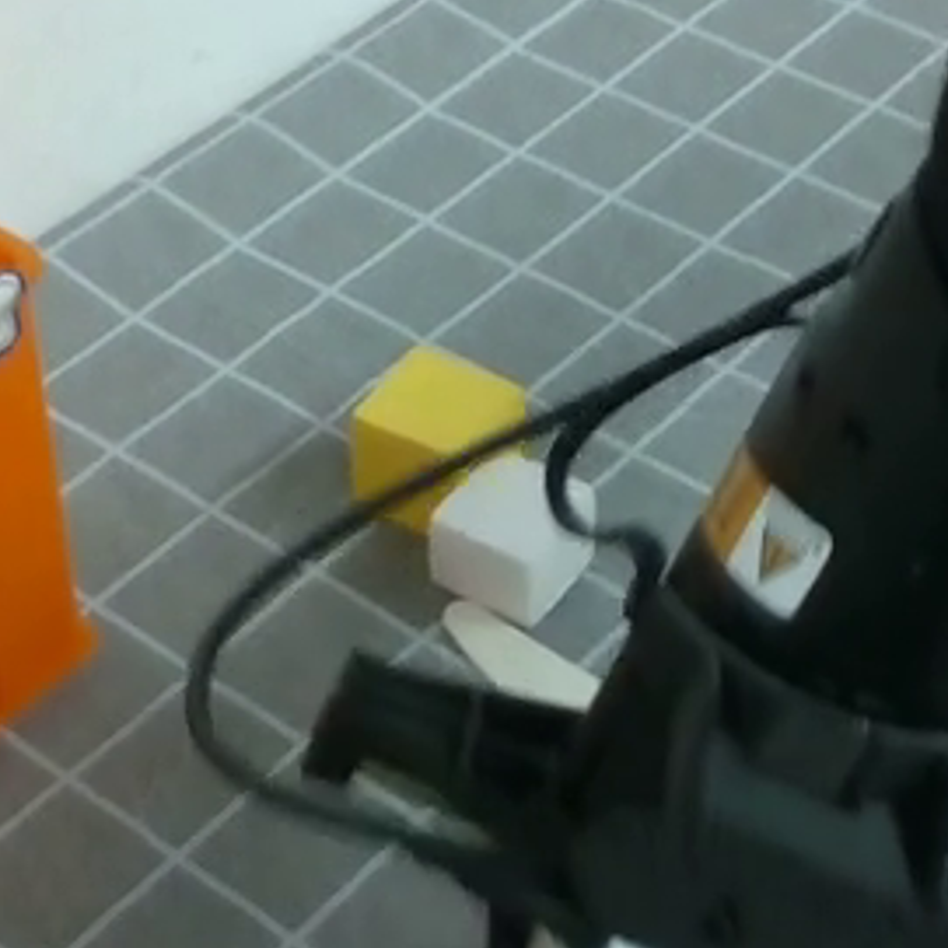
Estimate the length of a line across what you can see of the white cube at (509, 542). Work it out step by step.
Actual span ≈ 4.1 cm
Opposite edges: (457, 490), (561, 594)
Span in the image = √((561 - 457)² + (594 - 490)²) = 147 px
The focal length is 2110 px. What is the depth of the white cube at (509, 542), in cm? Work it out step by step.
Depth = focal length × actual span / span in the image = 2110 × 4.1 / 147 = 58.9 cm
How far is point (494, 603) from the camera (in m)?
0.592
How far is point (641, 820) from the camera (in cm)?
34.7
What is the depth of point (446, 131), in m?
0.762
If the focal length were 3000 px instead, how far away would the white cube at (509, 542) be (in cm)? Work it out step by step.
Depth = focal length × actual span / span in the image = 3000 × 4.1 / 147 = 83.7 cm
